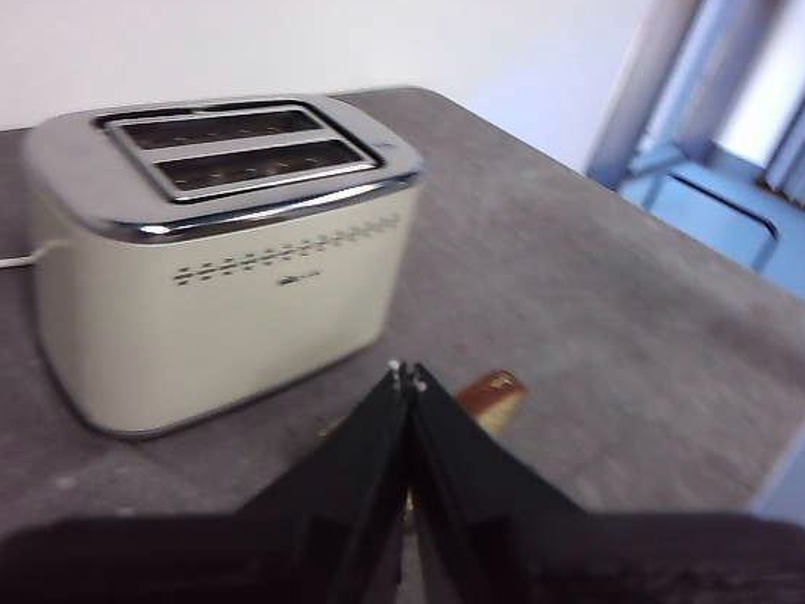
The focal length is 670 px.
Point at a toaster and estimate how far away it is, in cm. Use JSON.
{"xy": [218, 240], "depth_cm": 38.0}
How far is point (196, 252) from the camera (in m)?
0.374
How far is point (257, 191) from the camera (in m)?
0.402
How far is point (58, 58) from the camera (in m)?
0.765
